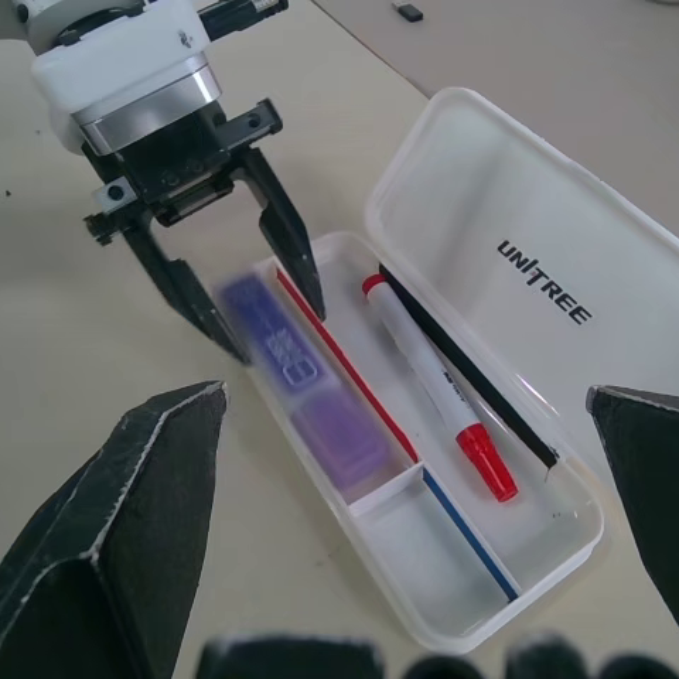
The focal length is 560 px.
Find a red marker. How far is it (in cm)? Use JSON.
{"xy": [473, 437], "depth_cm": 23.8}
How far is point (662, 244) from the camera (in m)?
0.211
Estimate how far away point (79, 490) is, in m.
0.064
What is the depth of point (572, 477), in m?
0.232
